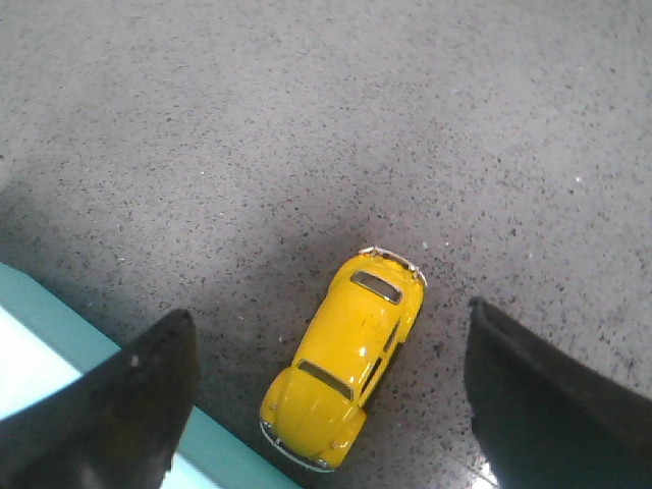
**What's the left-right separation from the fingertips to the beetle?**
0.4 inches to the right

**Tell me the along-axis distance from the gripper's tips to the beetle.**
3.7 inches

